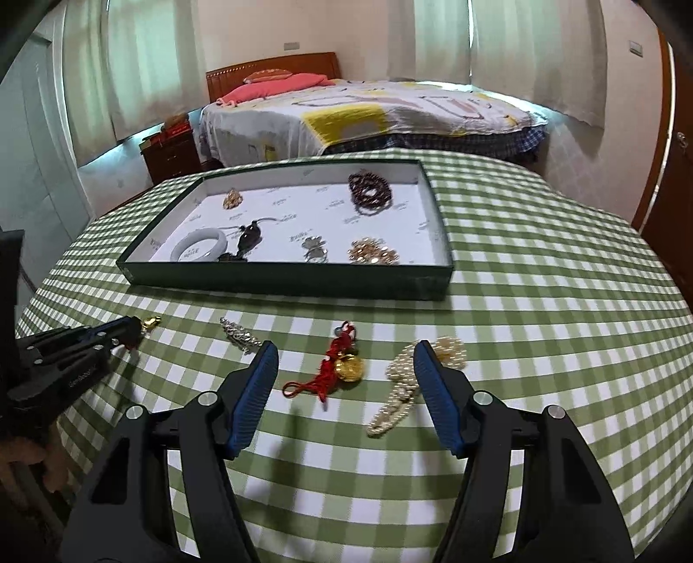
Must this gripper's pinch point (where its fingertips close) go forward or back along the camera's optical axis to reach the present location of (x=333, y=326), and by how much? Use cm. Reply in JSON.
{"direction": "forward", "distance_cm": 5.4}

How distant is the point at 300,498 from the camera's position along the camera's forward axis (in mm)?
102

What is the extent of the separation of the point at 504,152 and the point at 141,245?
51.33 inches

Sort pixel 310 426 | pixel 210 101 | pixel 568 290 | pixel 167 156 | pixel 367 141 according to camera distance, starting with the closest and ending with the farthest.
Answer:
pixel 310 426, pixel 568 290, pixel 367 141, pixel 167 156, pixel 210 101

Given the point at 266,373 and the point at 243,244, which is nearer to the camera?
the point at 266,373

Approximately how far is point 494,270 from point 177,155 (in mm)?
2272

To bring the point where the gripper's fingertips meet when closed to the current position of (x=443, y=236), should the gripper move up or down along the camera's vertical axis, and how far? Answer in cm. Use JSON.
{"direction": "up", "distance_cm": 7.1}

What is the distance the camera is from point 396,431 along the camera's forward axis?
12.8 cm

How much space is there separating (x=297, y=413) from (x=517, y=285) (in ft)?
0.648

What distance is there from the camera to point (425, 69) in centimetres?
139.2

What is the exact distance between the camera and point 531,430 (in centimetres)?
6.0

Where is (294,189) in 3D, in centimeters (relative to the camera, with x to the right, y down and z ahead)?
(-7.1, -12.2, 34.5)

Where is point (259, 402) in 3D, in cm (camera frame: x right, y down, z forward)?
(-3.3, 4.6, 8.9)

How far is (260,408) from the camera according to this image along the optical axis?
0.089 meters

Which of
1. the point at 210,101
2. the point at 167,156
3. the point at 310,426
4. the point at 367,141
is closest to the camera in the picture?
the point at 310,426

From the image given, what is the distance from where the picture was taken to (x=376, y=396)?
0.474 feet

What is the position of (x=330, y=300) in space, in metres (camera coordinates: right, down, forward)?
(-0.013, 0.016, 0.201)

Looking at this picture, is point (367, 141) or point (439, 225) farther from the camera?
point (367, 141)

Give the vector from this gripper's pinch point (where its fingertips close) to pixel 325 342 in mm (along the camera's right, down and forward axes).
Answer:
(-15, 5, 45)

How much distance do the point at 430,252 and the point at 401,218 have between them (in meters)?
0.061

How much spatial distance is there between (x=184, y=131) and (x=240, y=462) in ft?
7.411

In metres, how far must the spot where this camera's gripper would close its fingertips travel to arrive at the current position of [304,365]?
0.047

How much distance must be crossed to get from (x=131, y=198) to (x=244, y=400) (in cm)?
273.8

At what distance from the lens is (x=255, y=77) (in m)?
1.640

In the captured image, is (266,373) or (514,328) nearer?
(266,373)

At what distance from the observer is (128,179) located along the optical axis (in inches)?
67.20

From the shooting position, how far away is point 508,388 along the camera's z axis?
0.444 ft
